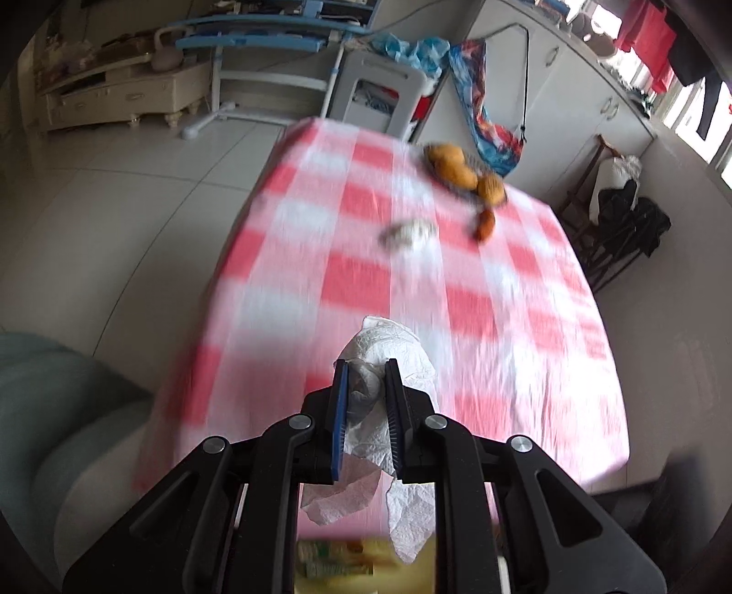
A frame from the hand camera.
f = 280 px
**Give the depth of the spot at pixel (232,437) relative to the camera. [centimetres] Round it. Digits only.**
14

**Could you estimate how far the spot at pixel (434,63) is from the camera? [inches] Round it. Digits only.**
32

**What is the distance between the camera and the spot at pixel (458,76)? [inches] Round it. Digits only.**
33

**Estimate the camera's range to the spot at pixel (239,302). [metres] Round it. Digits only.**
0.19

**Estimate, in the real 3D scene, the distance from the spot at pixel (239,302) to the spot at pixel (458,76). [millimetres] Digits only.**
1208

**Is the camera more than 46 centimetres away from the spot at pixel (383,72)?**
yes

